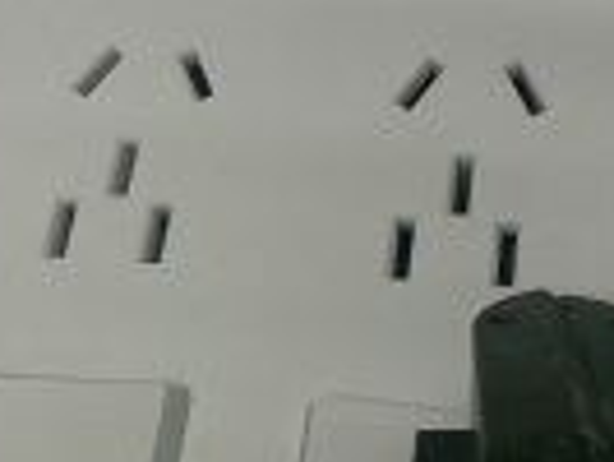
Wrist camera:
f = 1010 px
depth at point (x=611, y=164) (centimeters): 12.1
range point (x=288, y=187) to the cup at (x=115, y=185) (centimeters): No cup in view
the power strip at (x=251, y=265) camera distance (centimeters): 12.6
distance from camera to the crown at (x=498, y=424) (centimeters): No crown in this image
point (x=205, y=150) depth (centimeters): 13.4
